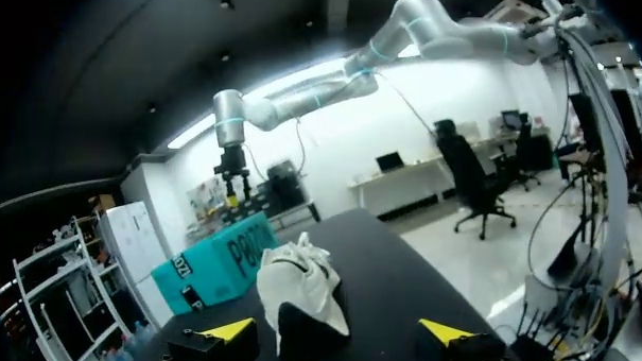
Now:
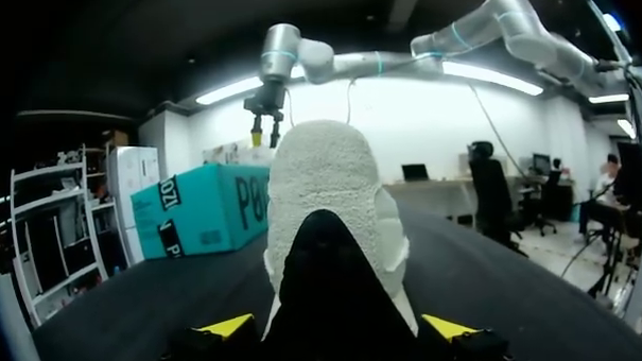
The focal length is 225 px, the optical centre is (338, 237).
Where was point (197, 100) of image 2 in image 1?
[169, 146]
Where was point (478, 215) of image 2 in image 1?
[456, 189]
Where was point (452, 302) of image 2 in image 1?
[359, 315]
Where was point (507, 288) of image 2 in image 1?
[399, 300]
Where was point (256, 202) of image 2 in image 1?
[247, 254]
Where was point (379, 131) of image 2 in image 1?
[346, 131]
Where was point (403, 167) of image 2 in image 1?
[378, 160]
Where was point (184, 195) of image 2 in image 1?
[193, 266]
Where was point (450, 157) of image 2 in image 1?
[421, 138]
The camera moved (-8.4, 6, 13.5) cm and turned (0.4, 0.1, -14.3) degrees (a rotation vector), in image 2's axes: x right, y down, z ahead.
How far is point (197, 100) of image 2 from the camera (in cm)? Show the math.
In image 1: (169, 146)
Lens distortion: too large to triangulate
Estimated depth ≈ 240.3 cm
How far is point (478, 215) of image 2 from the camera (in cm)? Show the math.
In image 1: (456, 189)
Lens distortion: too large to triangulate
Estimated depth ≈ 181.4 cm
